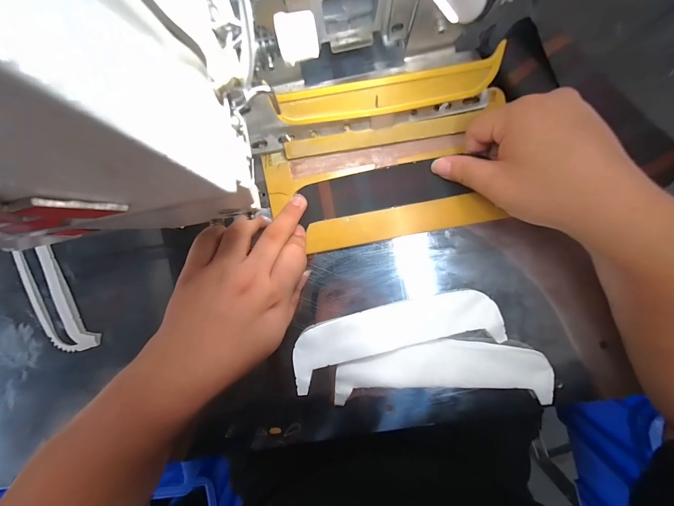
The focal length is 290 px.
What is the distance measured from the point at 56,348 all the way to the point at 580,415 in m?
0.73

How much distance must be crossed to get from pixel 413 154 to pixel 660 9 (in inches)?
9.92

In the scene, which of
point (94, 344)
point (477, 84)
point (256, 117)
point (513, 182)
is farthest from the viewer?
point (94, 344)

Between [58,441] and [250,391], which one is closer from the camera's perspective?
[58,441]

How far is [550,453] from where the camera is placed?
2.759 ft

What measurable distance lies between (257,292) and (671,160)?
0.35 m

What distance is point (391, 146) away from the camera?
0.889 ft

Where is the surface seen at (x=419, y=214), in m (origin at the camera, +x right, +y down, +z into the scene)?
(0.078, -0.036, 0.275)

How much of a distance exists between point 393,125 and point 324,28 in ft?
0.29

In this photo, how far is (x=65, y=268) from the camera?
294mm

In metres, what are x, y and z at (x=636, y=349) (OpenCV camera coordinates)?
(0.252, 0.081, 0.247)

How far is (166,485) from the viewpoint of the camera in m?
0.48

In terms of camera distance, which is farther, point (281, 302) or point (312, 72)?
point (312, 72)

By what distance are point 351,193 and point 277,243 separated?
0.281ft

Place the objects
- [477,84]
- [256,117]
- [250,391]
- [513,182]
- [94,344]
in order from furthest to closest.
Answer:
[250,391], [94,344], [256,117], [477,84], [513,182]

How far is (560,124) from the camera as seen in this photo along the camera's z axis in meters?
0.19

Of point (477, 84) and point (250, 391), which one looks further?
point (250, 391)

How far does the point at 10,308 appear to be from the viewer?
0.987ft

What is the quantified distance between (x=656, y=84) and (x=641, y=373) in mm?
254

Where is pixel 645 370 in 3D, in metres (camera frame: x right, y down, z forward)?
(0.264, 0.100, 0.251)

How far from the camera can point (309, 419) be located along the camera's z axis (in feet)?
1.27

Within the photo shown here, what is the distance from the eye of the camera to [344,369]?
27.7 centimetres

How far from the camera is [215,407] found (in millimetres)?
370
